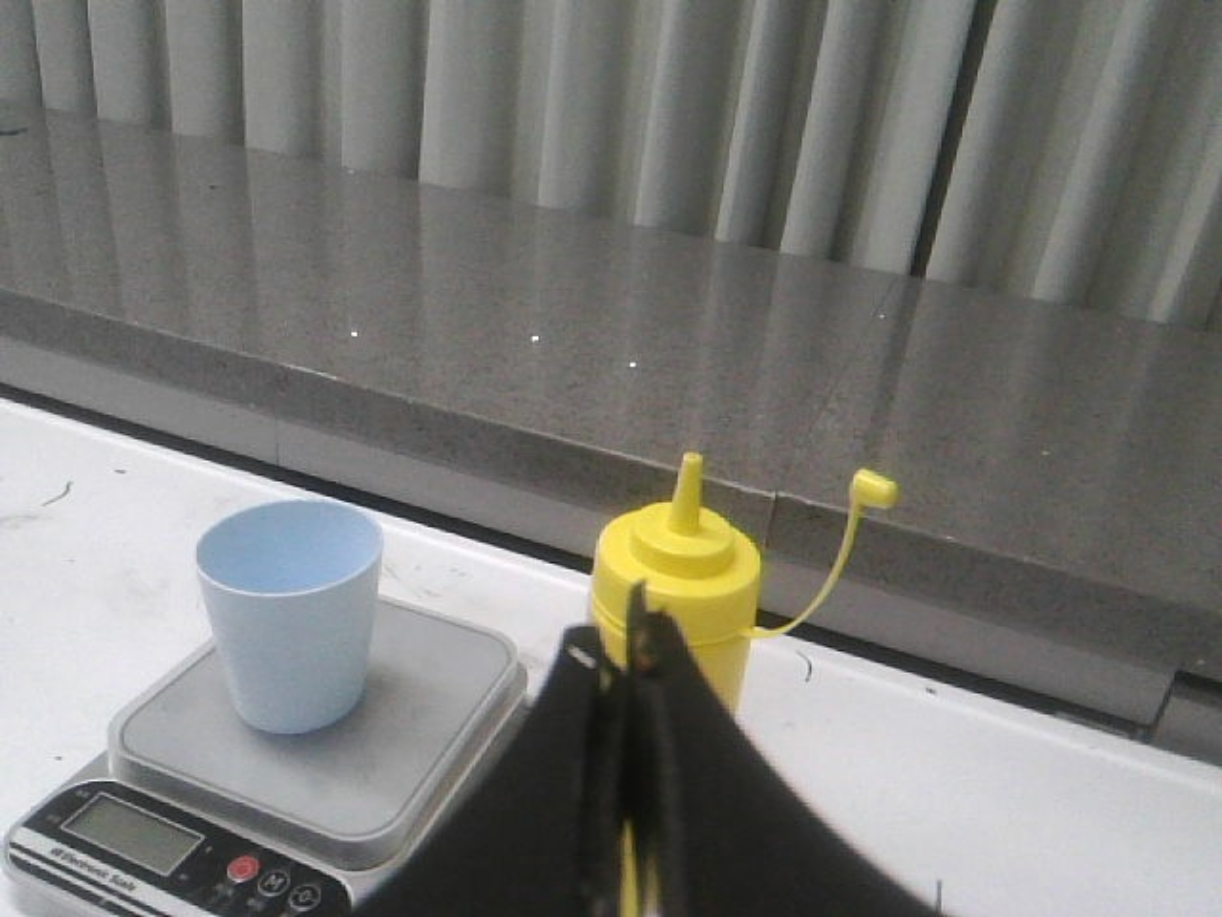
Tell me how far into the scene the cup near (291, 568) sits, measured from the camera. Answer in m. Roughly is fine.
0.42 metres

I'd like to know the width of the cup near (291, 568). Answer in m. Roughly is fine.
0.06 metres

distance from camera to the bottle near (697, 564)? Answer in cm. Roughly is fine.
33 centimetres

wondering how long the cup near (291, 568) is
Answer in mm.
100 millimetres

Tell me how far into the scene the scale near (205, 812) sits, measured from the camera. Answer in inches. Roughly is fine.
15 inches

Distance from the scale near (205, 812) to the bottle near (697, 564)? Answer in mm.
234 millimetres

